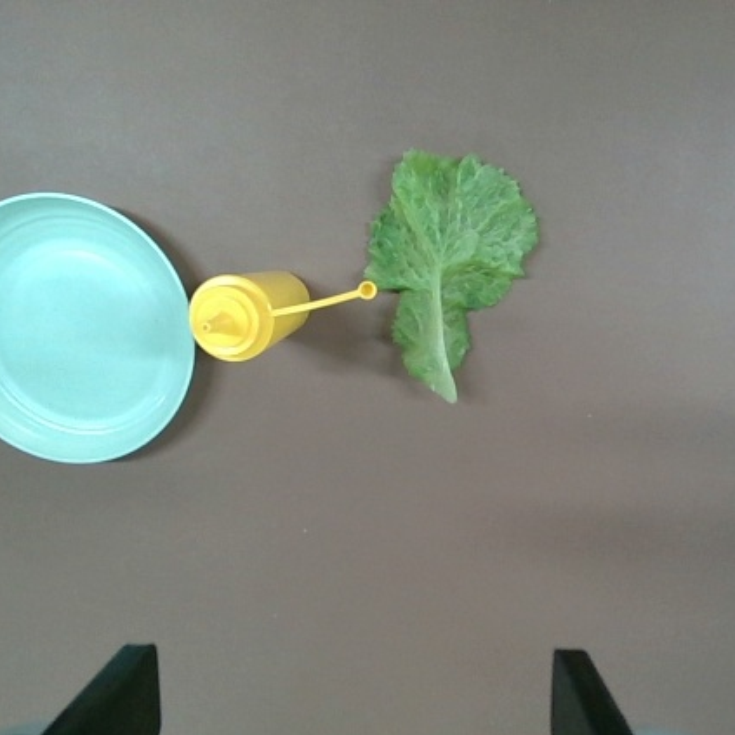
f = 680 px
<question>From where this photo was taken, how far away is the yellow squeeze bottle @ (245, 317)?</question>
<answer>~35.8 cm</answer>
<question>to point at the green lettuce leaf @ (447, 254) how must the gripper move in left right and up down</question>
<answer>4.3 cm right, then 13.9 cm up</answer>
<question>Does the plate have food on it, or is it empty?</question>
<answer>It is empty.</answer>
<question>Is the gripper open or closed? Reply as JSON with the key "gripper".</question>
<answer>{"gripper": "open"}</answer>
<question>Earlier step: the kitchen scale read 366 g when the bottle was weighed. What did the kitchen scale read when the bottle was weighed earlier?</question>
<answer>The scale read 366 g.</answer>
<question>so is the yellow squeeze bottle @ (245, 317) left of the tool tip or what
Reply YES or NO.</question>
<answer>YES</answer>
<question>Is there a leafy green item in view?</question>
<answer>Yes, there is.</answer>
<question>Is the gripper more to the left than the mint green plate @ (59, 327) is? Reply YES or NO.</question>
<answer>NO</answer>
